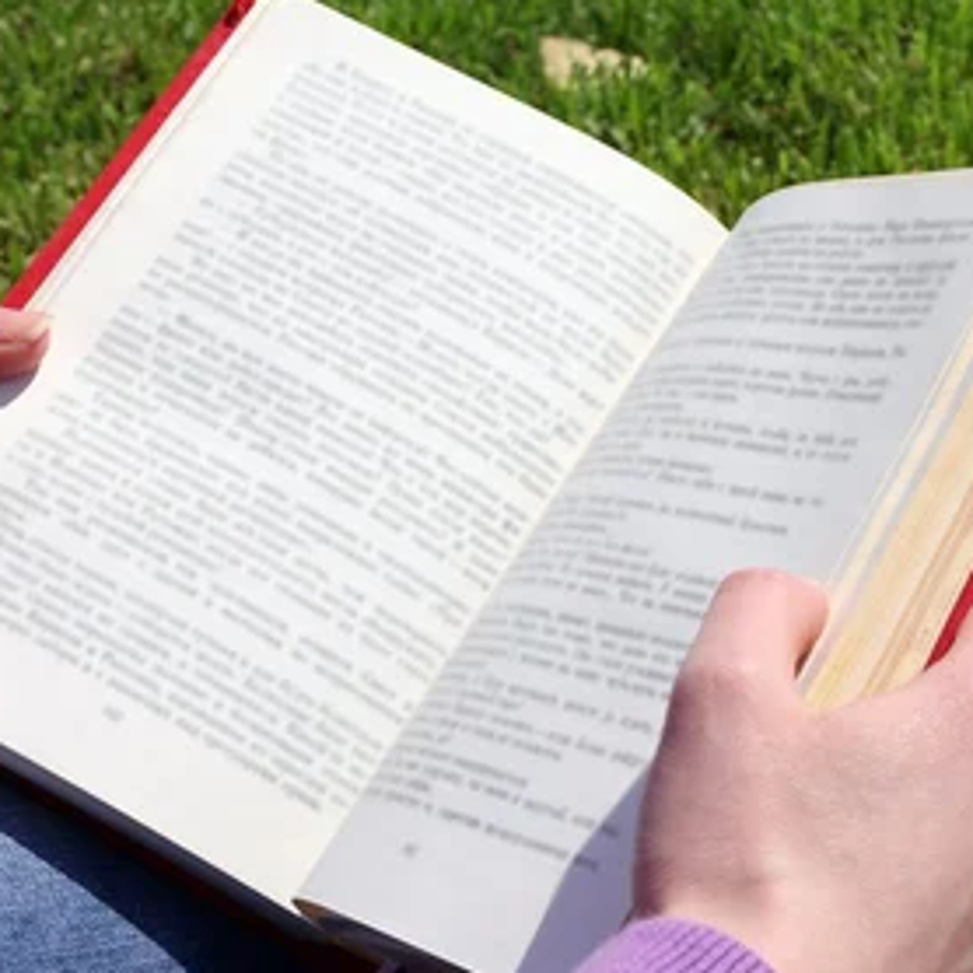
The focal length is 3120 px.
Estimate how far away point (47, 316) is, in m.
0.779
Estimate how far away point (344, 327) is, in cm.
78.2
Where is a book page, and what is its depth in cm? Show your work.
Position in the image: (656, 551)
Edges: (404, 943), (957, 173)
Span in pixels = √((957 - 404)² + (943 - 173)²) = 948 px
Actual span ≈ 21.8 cm
Distance = focal length · actual span / span in pixels = 3120 · 21.8 / 948 = 71.7 cm
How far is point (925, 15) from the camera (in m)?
1.281
